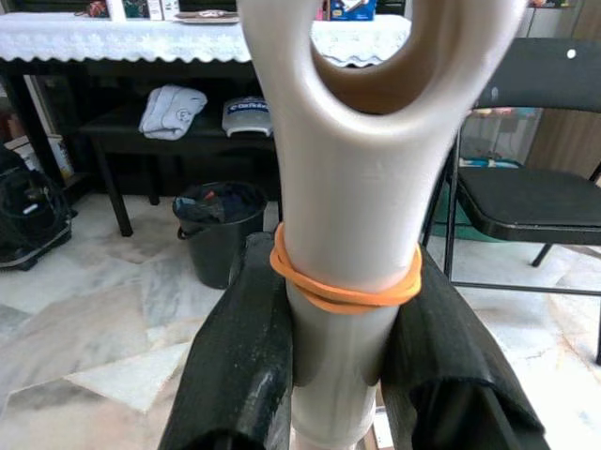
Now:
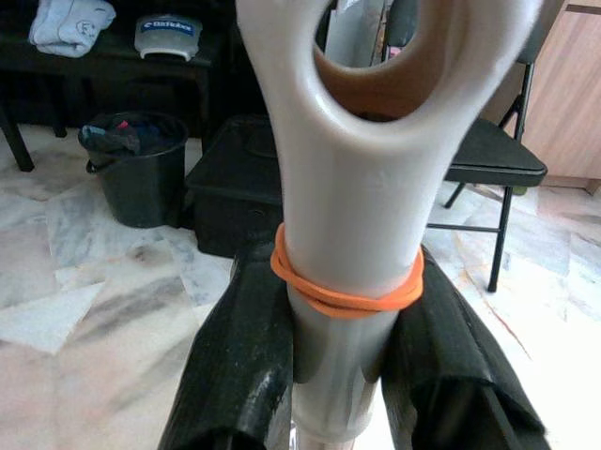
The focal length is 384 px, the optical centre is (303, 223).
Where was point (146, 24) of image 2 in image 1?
[232, 107]
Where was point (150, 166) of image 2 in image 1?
[233, 232]
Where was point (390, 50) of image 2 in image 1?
hidden
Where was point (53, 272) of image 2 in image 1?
[146, 331]
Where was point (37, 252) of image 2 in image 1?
[132, 312]
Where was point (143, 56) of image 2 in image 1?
[229, 135]
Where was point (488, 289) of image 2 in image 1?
[596, 361]
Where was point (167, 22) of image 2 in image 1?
[250, 104]
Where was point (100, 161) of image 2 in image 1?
[189, 229]
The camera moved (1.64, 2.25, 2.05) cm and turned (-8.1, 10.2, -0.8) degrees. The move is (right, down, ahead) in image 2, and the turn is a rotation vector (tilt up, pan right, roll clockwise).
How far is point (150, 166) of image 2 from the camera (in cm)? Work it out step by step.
Match in image 1: (233, 232)
Lens distortion: small
With the camera's turn undone = (233, 232) rotated by (8.1, -10.2, 0.8) degrees = (159, 175)
Parallax in x = 159 - 150 = 9 px, too small to triangulate
Depth ≈ 104.4 cm
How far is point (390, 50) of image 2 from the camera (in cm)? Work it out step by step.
Match in image 1: hidden, so can't triangulate
Depth ≈ 102.3 cm
